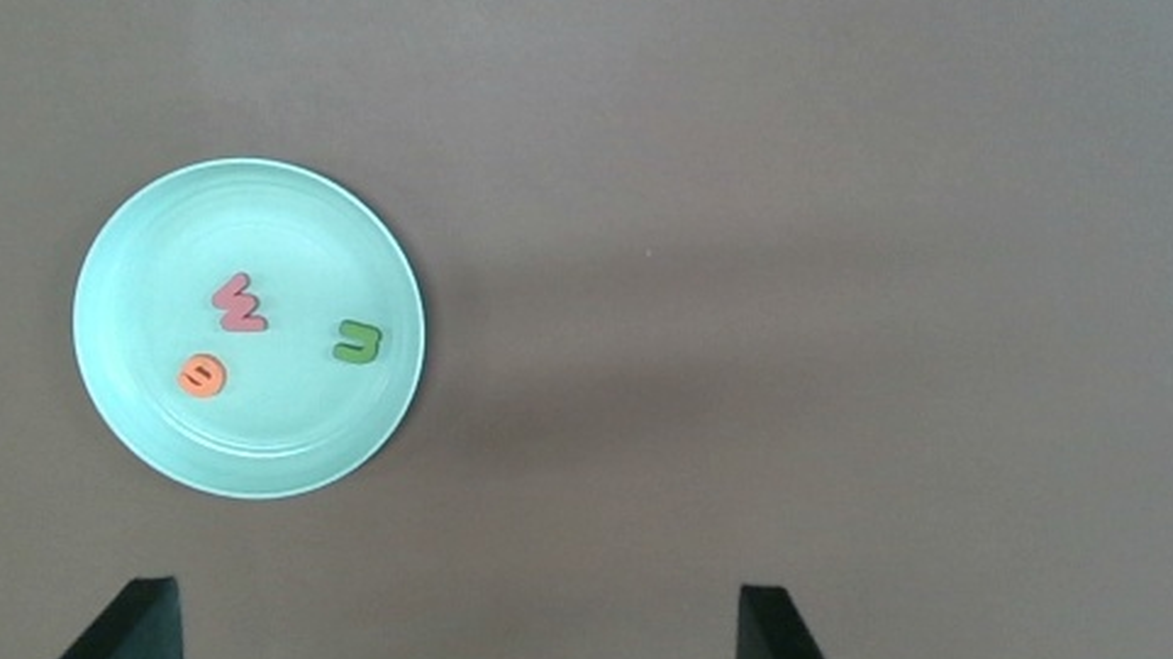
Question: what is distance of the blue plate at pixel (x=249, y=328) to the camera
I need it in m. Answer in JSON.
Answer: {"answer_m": 0.552}

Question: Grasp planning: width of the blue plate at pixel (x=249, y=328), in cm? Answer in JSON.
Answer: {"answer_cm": 19.7}

